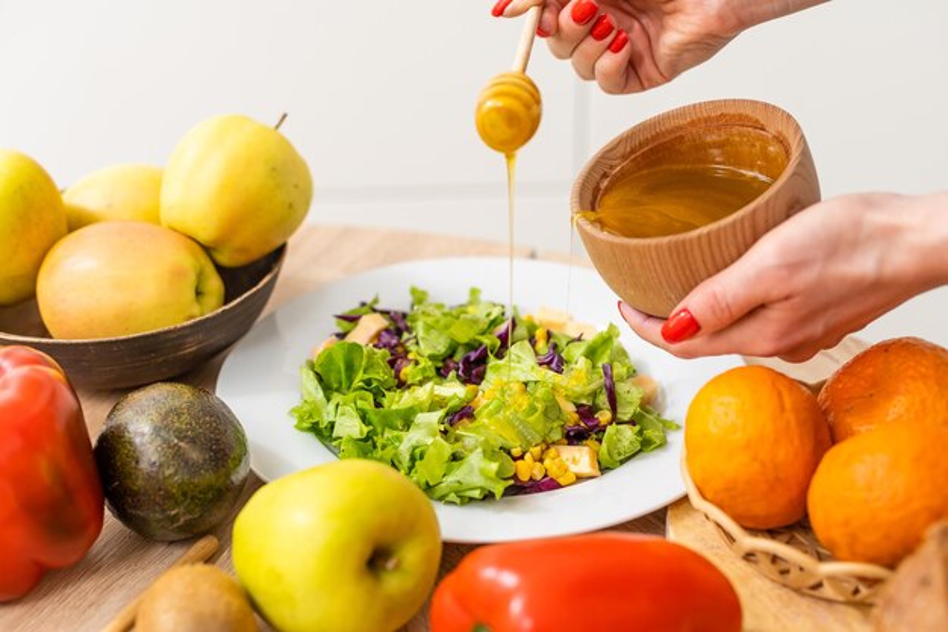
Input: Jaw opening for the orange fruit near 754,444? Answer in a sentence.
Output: Measured across, the orange fruit near 754,444 comes to 7 centimeters.
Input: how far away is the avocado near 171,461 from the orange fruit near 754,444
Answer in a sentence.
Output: A string stretched from the orange fruit near 754,444 to the avocado near 171,461 would measure 26 centimeters.
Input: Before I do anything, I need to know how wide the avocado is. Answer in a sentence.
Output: The width of the avocado is 7 centimeters.
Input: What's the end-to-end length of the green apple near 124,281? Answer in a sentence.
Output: A ruler laid along the green apple near 124,281 would read about 10 centimeters.
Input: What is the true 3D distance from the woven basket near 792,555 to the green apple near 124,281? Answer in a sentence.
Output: The actual distance between the woven basket near 792,555 and the green apple near 124,281 is close to 39 centimeters.
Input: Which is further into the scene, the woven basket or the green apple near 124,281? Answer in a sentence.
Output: Out of the woven basket and the green apple near 124,281, the one further from the camera is the green apple.
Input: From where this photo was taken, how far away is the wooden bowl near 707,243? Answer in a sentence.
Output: The depth of the wooden bowl near 707,243 is 66 centimeters.
